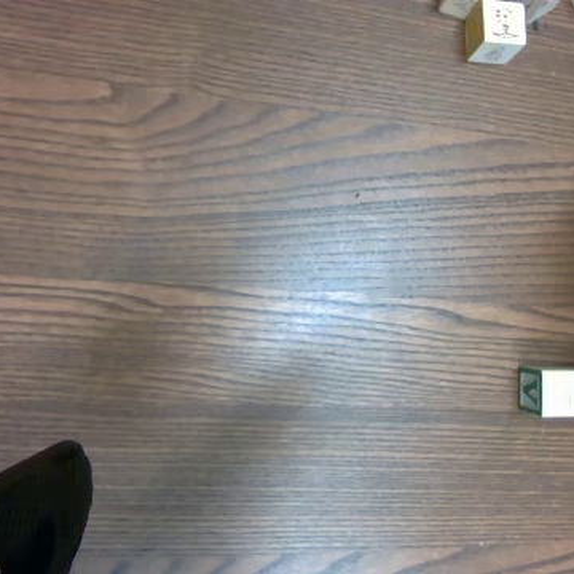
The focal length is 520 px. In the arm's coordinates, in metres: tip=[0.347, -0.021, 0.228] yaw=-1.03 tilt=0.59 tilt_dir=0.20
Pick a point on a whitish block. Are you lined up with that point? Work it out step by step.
Whitish block: pixel (495, 24)
Going straight down, the gripper lands at: (268, 375)
Gap right in the picture ~ 0.142 m
Gap up in the picture ~ 0.231 m
Picture right, in the arm's axes = (cos(yaw), sin(yaw)) = (cos(-1.03), sin(-1.03)) = (0.515, -0.857)
Picture up, in the arm's axes = (-sin(yaw), cos(yaw)) = (0.857, 0.515)
Move = gap right * picture right + gap up * picture up = 0.142 * (0.515, -0.857) + 0.231 * (0.857, 0.515) = (0.271, -0.003) m
Target = tip + move = (0.347, -0.021) + (0.271, -0.003) = (0.618, -0.024) m
Length of the move = sqrt(0.271**2 + (-0.003)**2) = 0.271 m
Lined up (within 0.02 m)? 0.271 >= 0.02, so no
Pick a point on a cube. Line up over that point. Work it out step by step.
Cube: pixel (550, 388)
Going straight down, the gripper lands at: (268, 375)
Gap right in the picture ~ 0.178 m
Gap up in the picture ~ -0.008 m
Picture right, in the arm's axes = (cos(yaw), sin(yaw)) = (cos(-1.03), sin(-1.03)) = (0.515, -0.857)
Picture up, in the arm's axes = (-sin(yaw), cos(yaw)) = (0.857, 0.515)
Move = gap right * picture right + gap up * picture up = 0.178 * (0.515, -0.857) + (-0.008) * (0.857, 0.515) = (0.085, -0.157) m
Target = tip + move = (0.347, -0.021) + (0.085, -0.157) = (0.432, -0.178) m
Length of the move = sqrt(0.085**2 + (-0.157)**2) = 0.179 m
Lined up before moving (within 0.02 m)? 0.179 >= 0.02, so no
